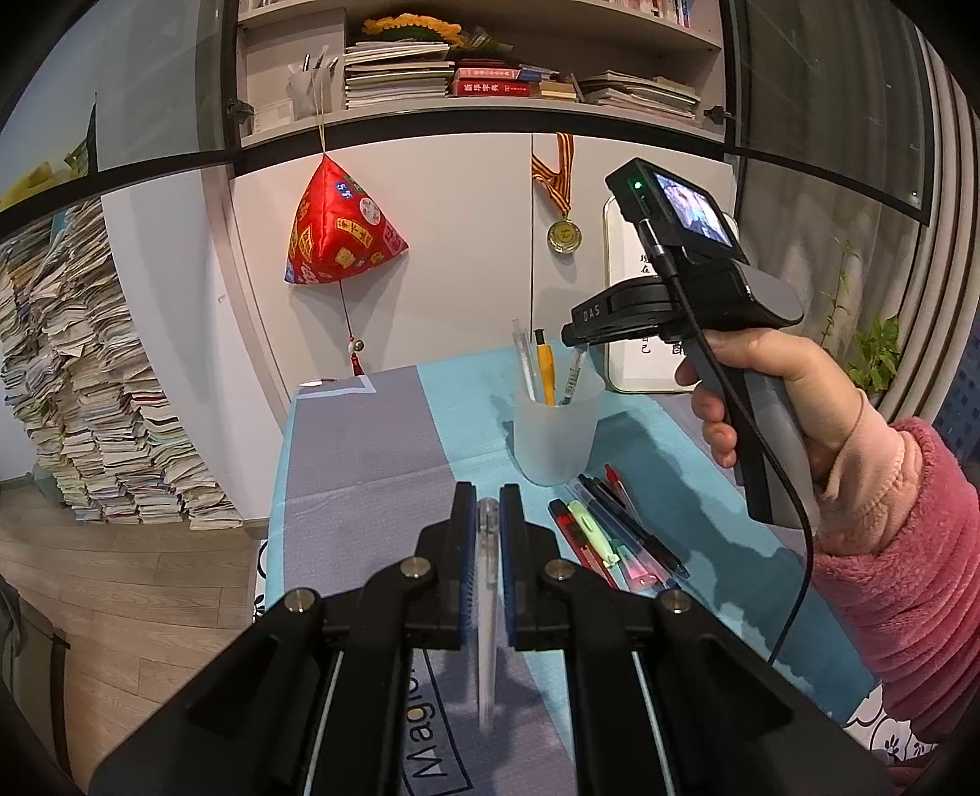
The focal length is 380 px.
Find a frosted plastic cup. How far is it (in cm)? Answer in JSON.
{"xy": [552, 438], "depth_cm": 29.9}
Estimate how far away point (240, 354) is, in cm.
55.2
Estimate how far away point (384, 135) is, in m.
0.483
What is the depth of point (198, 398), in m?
0.568
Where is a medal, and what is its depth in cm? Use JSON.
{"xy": [563, 236], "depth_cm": 64.3}
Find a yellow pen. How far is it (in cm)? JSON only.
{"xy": [576, 507], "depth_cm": 30.2}
